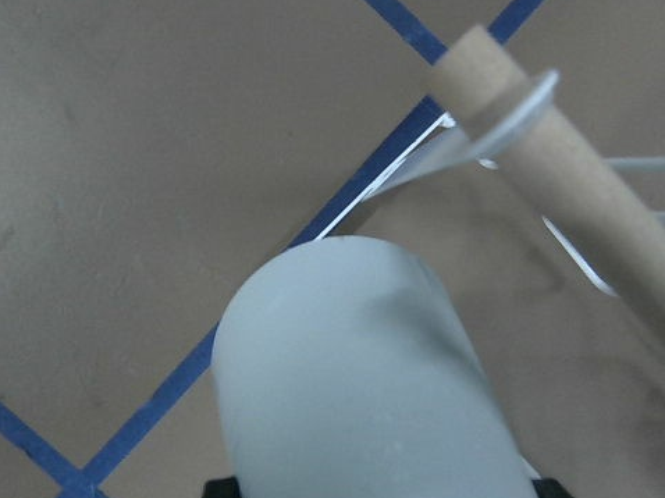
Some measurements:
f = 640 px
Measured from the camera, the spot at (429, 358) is 14.0 cm away.
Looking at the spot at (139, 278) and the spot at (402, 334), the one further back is the spot at (139, 278).
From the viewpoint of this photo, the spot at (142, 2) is 26.7 cm away.
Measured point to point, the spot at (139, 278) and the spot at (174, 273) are 1.4 cm apart.
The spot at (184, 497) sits 27.1 cm from the camera.
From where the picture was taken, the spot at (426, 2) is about 27.4 cm away.
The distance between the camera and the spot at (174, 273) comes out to 27.0 cm.
